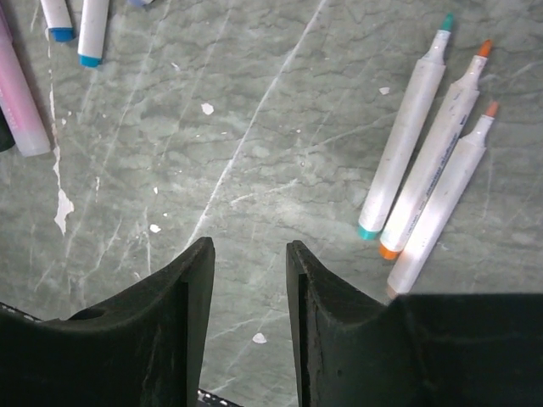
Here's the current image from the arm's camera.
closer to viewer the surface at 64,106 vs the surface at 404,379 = surface at 404,379
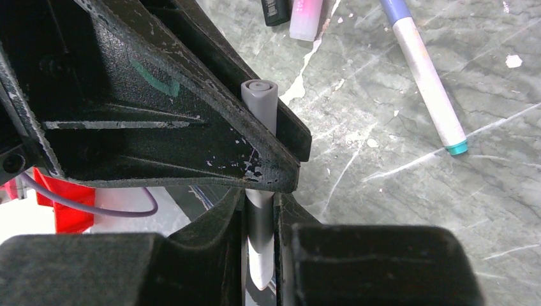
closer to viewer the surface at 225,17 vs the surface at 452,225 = surface at 452,225
